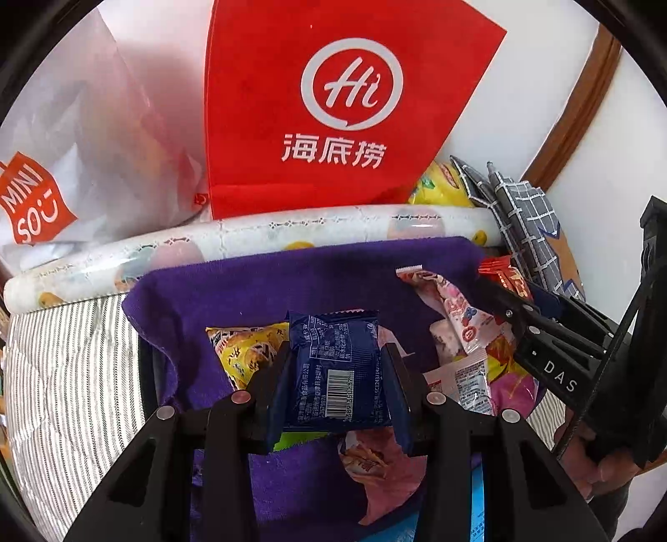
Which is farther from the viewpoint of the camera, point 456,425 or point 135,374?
point 135,374

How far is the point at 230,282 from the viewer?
185 mm

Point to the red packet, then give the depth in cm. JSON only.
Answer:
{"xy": [507, 277], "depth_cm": 15.3}

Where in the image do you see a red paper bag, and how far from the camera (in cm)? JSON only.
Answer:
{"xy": [334, 104], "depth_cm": 16.8}

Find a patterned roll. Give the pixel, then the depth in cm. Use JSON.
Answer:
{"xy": [250, 246], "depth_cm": 18.6}

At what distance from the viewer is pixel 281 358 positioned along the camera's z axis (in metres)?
0.098

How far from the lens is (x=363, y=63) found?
0.458 feet

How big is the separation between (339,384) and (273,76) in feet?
0.647

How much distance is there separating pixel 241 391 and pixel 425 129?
0.825ft

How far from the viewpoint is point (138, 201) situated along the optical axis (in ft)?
0.507

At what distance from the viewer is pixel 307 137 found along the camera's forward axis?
189 millimetres

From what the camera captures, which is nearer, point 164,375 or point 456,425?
point 456,425

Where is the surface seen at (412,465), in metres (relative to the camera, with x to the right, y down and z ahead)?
(0.038, 0.094, 0.106)

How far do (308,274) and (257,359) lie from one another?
0.108 m

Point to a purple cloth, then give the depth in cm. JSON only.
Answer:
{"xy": [250, 288], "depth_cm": 19.6}

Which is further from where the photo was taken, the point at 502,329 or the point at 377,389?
the point at 502,329

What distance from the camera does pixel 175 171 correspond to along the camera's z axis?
0.190 metres

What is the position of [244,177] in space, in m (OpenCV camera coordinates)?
(-0.084, -0.094, 0.203)

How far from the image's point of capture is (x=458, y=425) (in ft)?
0.197

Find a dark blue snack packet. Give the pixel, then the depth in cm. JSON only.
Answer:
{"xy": [338, 367], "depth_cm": 10.3}

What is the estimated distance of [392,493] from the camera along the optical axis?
0.344 feet

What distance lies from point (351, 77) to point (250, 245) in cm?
15.3
